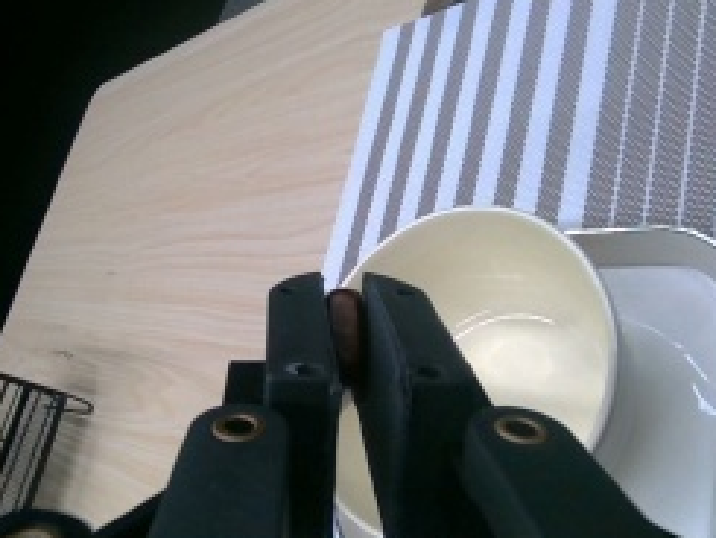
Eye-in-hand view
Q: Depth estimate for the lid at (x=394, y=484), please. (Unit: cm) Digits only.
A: Not visible.
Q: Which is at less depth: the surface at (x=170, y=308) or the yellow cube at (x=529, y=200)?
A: Can't see any yellow cube.
Q: Let me know the depth of the surface at (x=296, y=141). (Unit: cm) Digits only.
A: 45.2
Q: Where in the image can you see the bowl?
A: (x=518, y=302)
Q: Report the depth value at the surface at (x=194, y=138). (Unit: cm) Digits only.
A: 55.6
